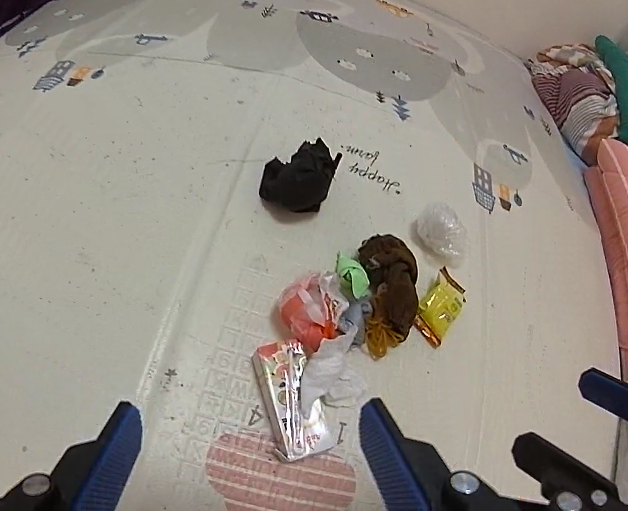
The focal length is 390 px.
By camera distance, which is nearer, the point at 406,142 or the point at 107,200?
the point at 107,200

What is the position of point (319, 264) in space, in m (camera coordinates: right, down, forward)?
(0.007, 0.011, 0.480)

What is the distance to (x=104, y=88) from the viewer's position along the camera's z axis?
1.825 ft

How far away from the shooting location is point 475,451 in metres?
0.41

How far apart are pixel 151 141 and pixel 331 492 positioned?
51.5 centimetres

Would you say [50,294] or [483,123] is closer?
[50,294]

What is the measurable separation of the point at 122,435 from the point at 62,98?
2.175 feet

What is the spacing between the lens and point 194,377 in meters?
0.37

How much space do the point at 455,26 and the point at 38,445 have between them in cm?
155.6

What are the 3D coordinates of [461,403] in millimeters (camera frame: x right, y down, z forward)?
(192, 177, 437)

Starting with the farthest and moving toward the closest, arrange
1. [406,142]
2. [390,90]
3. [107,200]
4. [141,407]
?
[390,90]
[406,142]
[107,200]
[141,407]

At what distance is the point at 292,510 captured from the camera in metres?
0.33

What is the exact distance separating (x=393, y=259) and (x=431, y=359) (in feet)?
0.44

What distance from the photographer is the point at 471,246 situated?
0.56m

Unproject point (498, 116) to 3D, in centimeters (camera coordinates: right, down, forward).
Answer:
(46.2, -35.0, 83.5)

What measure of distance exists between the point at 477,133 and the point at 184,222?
0.62 metres

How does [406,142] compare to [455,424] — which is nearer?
[455,424]

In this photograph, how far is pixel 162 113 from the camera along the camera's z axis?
0.55 metres

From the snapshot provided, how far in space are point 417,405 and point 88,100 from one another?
2.207 ft

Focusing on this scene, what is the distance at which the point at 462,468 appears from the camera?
395mm

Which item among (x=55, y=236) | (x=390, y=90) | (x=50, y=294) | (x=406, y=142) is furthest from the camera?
(x=390, y=90)

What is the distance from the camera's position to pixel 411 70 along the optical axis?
817 mm

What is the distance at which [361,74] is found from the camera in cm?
73.4
